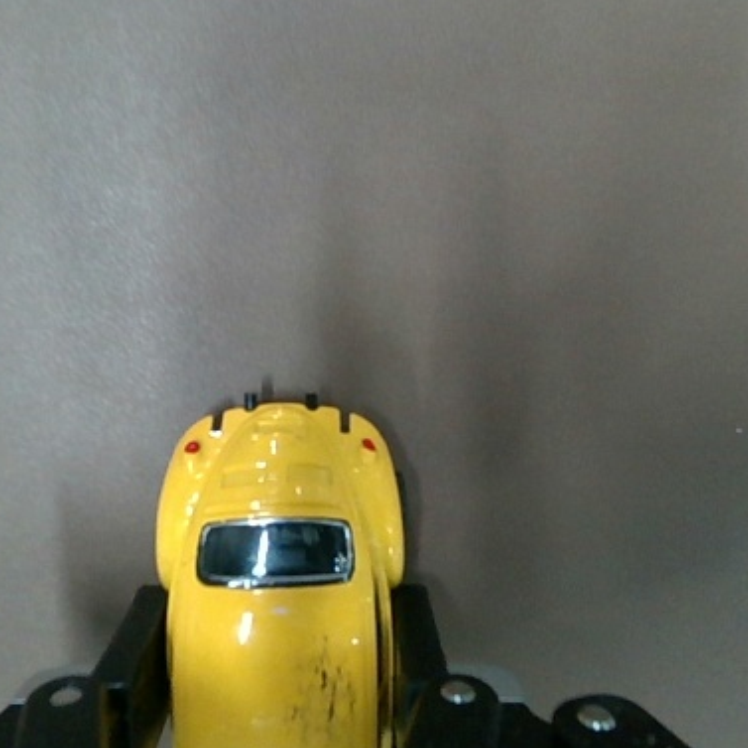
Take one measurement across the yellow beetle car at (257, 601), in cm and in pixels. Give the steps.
Real size ≈ 3.7 cm
Edges: (169, 601), (389, 601)
Size in the image = 389 − 169 = 220 px
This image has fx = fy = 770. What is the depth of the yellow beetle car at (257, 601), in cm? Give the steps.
Depth = focal length × real size ÷ size in the image = 770 × 3.7 ÷ 220 = 12.9 cm
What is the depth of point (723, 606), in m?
0.166
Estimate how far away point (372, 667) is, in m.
0.127
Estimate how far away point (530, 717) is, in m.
0.118
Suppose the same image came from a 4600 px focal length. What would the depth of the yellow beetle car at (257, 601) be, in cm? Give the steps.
Depth = focal length × real size ÷ size in the image = 4600 × 3.7 ÷ 220 = 77.4 cm
